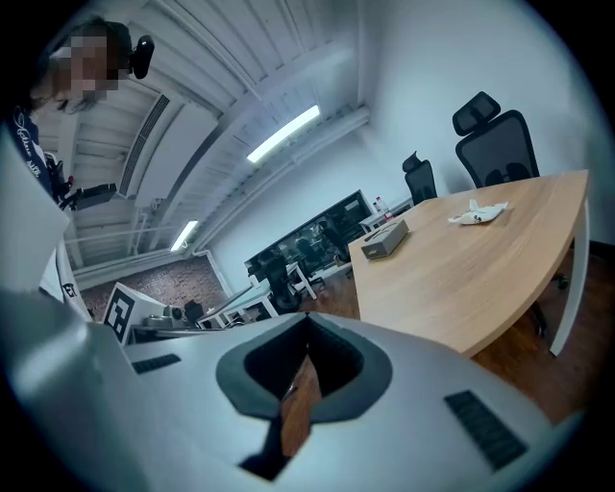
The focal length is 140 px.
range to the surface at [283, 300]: 164 cm.
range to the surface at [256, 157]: 186 cm.
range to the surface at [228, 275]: 419 cm.
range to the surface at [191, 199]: 256 cm.
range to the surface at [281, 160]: 258 cm.
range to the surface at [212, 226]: 329 cm.
